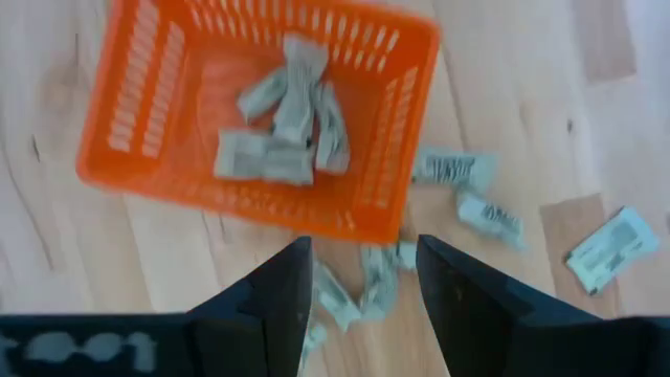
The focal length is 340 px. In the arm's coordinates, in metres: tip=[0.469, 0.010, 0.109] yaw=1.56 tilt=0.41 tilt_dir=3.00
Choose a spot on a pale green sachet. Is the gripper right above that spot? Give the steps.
Pale green sachet: pixel (624, 240)
Where the gripper would land: (352, 237)
Offset right in the picture ≈ 0.193 m
Offset up in the picture ≈ -0.009 m
Picture right, in the arm's axes = (cos(yaw), sin(yaw)) = (cos(1.56), sin(1.56)) = (0.011, 1.000)
Picture up, in the arm's axes = (-sin(yaw), cos(yaw)) = (-1.000, 0.011)
Move = offset right × picture right + offset up × picture up = 0.193 × (0.011, 1.000) + (-0.009) × (-1.000, 0.011) = (0.011, 0.193) m
Target = tip + move = (0.469, 0.010) + (0.011, 0.193) = (0.480, 0.203) m
Distance to move = √(0.011² + 0.193²) = 0.193 m
Lined up (within 0.02 m)? 0.193 ≥ 0.02, so no
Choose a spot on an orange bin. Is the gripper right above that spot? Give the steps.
Orange bin: pixel (192, 48)
Where the gripper would land: (352, 237)
Offset right in the picture ≈ -0.095 m
Offset up in the picture ≈ 0.113 m
Picture right, in the arm's axes = (cos(yaw), sin(yaw)) = (cos(1.56), sin(1.56)) = (0.011, 1.000)
Picture up, in the arm's axes = (-sin(yaw), cos(yaw)) = (-1.000, 0.011)
Move = offset right × picture right + offset up × picture up = -0.095 × (0.011, 1.000) + 0.113 × (-1.000, 0.011) = (-0.114, -0.094) m
Target = tip + move = (0.469, 0.010) + (-0.114, -0.094) = (0.355, -0.084) m
Distance to move = √((-0.114)² + (-0.094)²) = 0.148 m
Lined up (within 0.02 m)? 0.148 ≥ 0.02, so no
